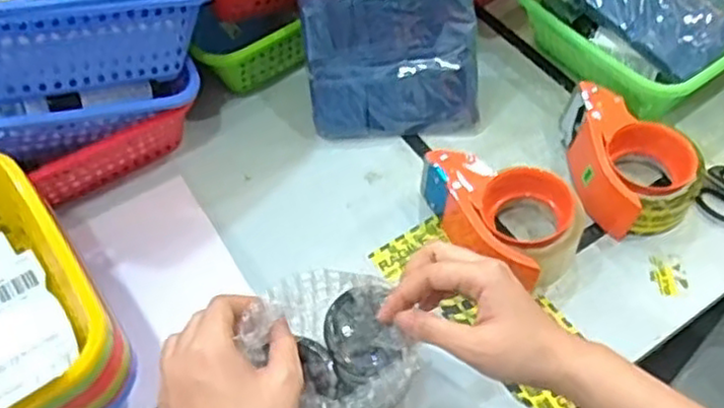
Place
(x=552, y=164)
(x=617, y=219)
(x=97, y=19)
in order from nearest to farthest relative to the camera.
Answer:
(x=97, y=19)
(x=617, y=219)
(x=552, y=164)

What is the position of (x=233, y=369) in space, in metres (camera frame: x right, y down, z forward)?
(-0.071, 0.092, 0.399)

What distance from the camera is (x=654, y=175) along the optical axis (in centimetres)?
67.5

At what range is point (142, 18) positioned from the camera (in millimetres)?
580

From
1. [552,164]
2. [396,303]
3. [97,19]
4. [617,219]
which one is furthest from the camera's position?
[552,164]

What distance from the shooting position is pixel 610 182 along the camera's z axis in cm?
60.7

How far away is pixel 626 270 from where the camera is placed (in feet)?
2.02

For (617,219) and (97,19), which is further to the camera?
(617,219)

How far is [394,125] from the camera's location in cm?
71.0

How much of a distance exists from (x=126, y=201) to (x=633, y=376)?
493 mm

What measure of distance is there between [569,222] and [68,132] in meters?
0.44

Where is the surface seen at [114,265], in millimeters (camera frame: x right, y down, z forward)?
(-223, 55, 653)

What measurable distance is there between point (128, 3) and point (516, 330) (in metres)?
0.39

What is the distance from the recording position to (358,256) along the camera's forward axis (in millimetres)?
652

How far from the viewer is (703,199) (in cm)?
64.6

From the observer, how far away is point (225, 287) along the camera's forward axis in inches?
25.27

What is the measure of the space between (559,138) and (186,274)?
0.38 meters

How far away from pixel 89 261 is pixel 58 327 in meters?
0.12

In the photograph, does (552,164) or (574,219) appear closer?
(574,219)

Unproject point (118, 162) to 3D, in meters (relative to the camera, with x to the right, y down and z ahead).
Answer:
(-0.232, -0.039, 0.689)

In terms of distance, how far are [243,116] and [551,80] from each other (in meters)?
0.33

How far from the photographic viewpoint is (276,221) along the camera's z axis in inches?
26.81

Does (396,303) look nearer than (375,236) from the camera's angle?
Yes
